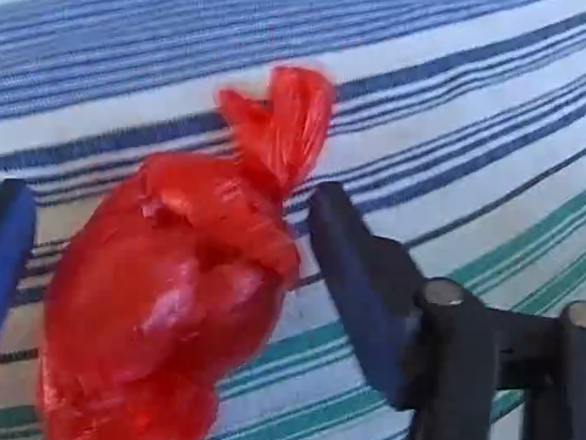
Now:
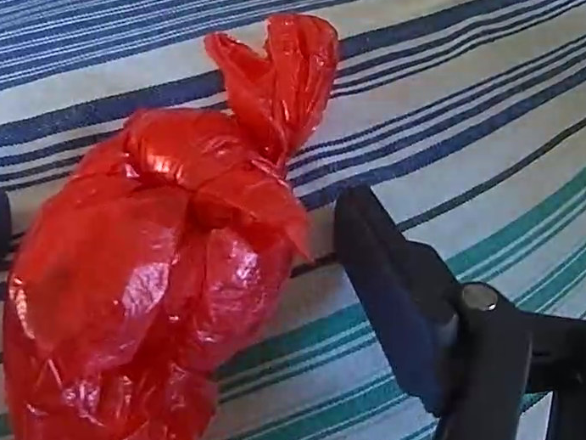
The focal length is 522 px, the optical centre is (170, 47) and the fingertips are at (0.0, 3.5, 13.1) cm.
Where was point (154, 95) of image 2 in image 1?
[173, 128]
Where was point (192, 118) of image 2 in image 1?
[203, 164]
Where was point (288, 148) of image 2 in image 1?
[286, 189]
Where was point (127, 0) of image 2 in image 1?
[150, 38]
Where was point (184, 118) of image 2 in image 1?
[195, 164]
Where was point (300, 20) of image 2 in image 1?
[301, 73]
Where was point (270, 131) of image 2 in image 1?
[270, 177]
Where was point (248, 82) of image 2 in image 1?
[252, 131]
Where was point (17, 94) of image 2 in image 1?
[48, 120]
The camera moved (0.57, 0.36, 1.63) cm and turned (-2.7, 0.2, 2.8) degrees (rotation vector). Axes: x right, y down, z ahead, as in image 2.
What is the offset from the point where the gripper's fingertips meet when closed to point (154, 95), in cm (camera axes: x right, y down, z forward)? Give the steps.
Same point in image 1: (173, 128)
Lens distortion: small
Without the rotation = (173, 128) rotated by (2.7, -0.2, -2.8) degrees = (174, 103)
Parallax in x = 174 − 154 = 20 px
Pixels from centre = 174 − 170 = 4 px
Depth = (focal length × move right − pixels from centre × move ahead) ÷ parallax = (522 × 0.57 − 4 × 1.63) ÷ 20 = (297.54 − 6.52) ÷ 20 = 291.02 ÷ 20 = 14.6 cm
Right of the camera = (x − centre x) × depth ÷ focal length = (154 − 170) × 14.6 ÷ 522 = -0.4 cm
Down from the camera = (y − centre y) × depth ÷ focal length = (95 − 47) × 14.6 ÷ 522 = 1.3 cm
From the fingertips = (right, down, depth) − fingertips = (-0.4, 1.3, 14.6) − (0.0, 3.5, 13.1) = (-0.4, -2.2, 1.5) cm
Would closing now pinch that exact spot? no
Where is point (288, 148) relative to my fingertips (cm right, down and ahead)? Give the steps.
Same point in image 1: (286, 189)
Lens distortion: small
Without the rotation = (286, 189) rotated by (2.7, -0.2, -2.8) degrees = (289, 157)
Parallax in y = 157 − 148 = 9 px, too small to triangulate
Depth by eye ≈ 11.5 cm
Right of the camera = (x − centre x) × depth ÷ focal length = (288 − 170) × 11.5 ÷ 522 = 2.6 cm
Down from the camera = (y − centre y) × depth ÷ focal length = (148 − 47) × 11.5 ÷ 522 = 2.2 cm
From the fingertips = (right, down, depth) − fingertips = (2.6, 2.2, 11.5) − (0.0, 3.5, 13.1) = (2.6, -1.3, -1.6) cm
Would closing now pinch that exact spot? maybe
